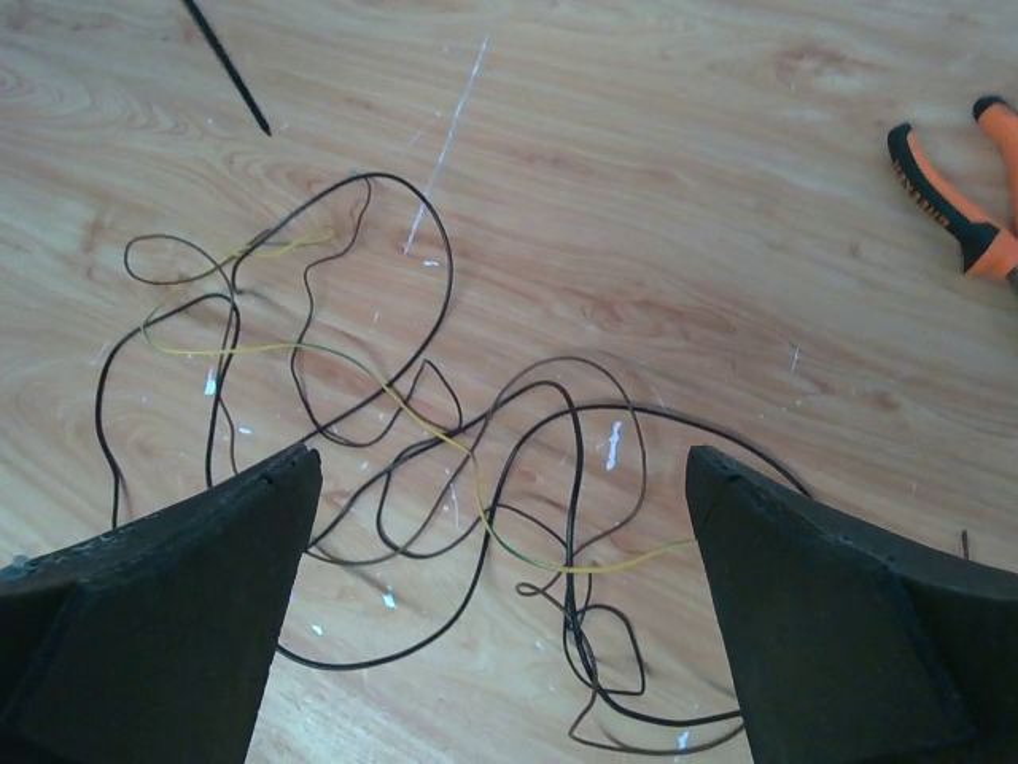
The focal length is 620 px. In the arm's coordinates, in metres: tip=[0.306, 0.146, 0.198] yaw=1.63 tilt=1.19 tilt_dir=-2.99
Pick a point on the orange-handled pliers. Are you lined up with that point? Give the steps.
Orange-handled pliers: at (988, 242)
Going straight down, the gripper lands at: (566, 522)
Gap right in the image ≈ 0.208 m
Gap up in the image ≈ 0.125 m
Image right, in the arm's axes = (cos(yaw), sin(yaw)) = (cos(1.63), sin(1.63)) = (-0.059, 0.998)
Image up, in the arm's axes = (-sin(yaw), cos(yaw)) = (-0.998, -0.059)
Move = gap right * image right + gap up * image up = 0.208 * (-0.059, 0.998) + 0.125 * (-0.998, -0.059) = (-0.137, 0.200) m
Target = tip + move = (0.306, 0.146) + (-0.137, 0.200) = (0.169, 0.346) m
Length of the move = sqrt((-0.137)^2 + 0.200^2) = 0.242 m
Lined up (within 0.02 m)? 0.242 >= 0.02, so no
